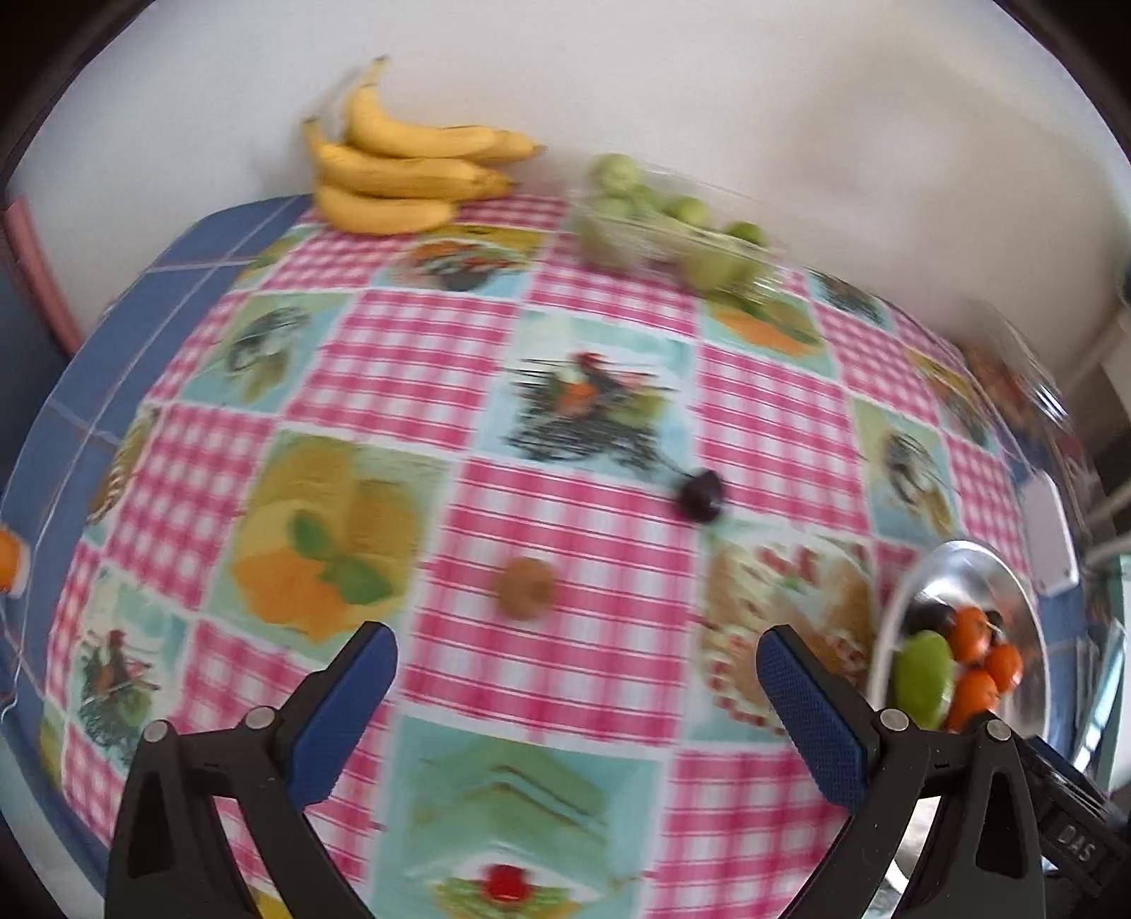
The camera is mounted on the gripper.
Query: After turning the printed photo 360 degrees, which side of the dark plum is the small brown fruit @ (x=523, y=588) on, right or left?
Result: Left
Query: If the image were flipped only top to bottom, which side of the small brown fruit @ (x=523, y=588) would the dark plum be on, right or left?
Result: Right
